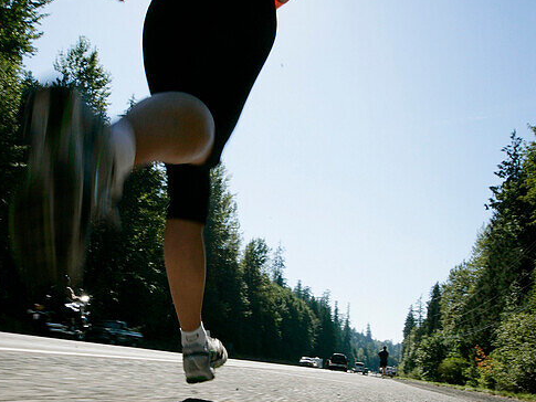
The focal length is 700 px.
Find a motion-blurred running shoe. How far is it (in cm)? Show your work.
Location: (60, 188)
Endpoints: (48, 285), (72, 87)
Size in the image = √((72 - 48)² + (285 - 87)²) = 199 px
True size ≈ 31.1 cm
Distance = focal length · true size / size in the image = 700 · 31.1 / 199 = 109.4 cm
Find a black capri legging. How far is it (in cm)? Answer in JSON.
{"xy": [207, 57], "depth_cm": 146.1}
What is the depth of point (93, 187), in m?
1.111
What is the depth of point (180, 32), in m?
1.479
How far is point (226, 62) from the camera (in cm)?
148.4
